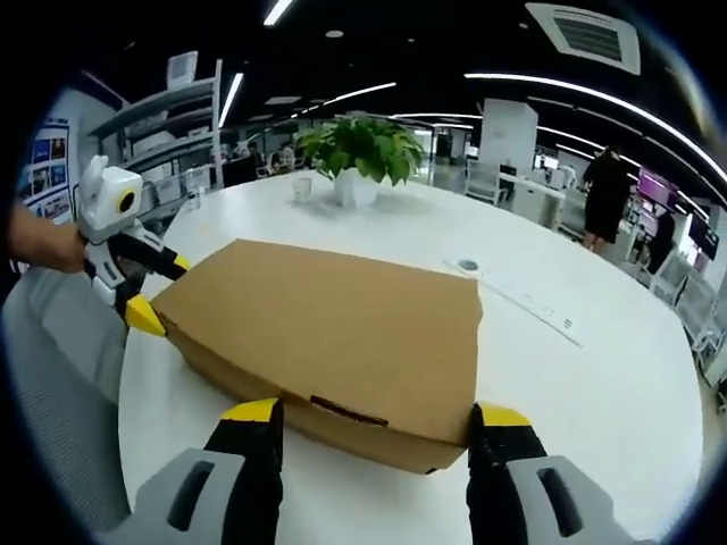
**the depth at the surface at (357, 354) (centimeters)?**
12.8 cm

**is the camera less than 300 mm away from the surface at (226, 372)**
yes

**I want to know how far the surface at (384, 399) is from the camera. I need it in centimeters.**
10.5 cm

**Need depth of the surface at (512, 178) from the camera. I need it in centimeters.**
248.8 cm

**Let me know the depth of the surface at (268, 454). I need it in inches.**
2.5 in

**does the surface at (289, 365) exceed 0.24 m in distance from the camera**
no

